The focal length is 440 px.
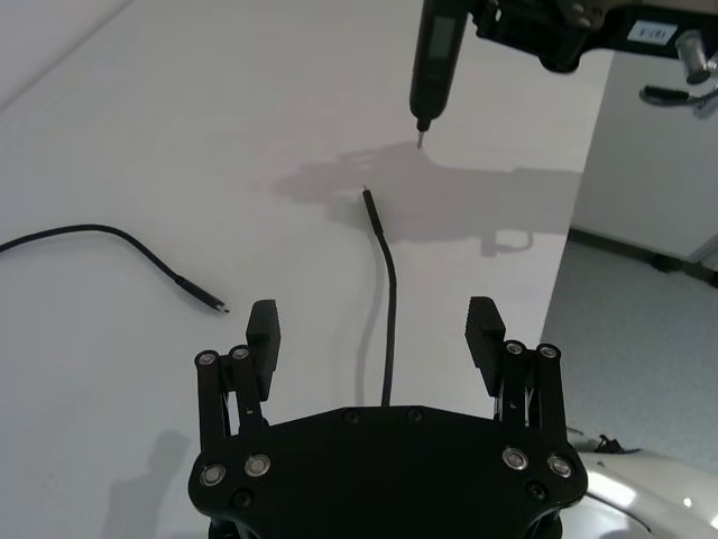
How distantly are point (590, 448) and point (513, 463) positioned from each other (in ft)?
2.978

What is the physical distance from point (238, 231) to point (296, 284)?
0.065 meters

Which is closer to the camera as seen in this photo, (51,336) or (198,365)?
(198,365)

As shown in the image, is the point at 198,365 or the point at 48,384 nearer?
the point at 198,365

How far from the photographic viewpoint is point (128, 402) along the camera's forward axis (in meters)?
0.264

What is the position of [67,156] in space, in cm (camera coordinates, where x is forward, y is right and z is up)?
(36.9, -24.5, 9.6)

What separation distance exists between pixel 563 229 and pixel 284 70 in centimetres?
30.3

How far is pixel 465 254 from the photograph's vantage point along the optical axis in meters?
0.320

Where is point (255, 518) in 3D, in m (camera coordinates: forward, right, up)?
(0.090, -0.021, -0.051)

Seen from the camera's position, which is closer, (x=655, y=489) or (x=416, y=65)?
(x=416, y=65)

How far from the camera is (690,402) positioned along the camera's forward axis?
3.689 ft

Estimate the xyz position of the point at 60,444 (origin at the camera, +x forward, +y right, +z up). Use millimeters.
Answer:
(251, -171, -99)

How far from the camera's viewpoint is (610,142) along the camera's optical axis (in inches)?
41.26

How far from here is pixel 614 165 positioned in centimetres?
109.4

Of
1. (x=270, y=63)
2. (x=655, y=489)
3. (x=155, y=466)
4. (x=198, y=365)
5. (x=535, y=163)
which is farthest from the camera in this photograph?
(x=655, y=489)

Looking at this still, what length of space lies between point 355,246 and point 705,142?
3.377 feet

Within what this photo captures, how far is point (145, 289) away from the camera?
0.999 feet

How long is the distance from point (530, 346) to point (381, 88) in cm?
27.5

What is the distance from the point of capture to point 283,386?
0.269 m

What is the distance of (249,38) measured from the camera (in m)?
0.468

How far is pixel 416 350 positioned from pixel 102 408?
0.636 ft

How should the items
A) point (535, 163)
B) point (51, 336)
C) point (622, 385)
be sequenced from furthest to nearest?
point (622, 385) → point (535, 163) → point (51, 336)

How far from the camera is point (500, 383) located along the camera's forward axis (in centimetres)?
14.6
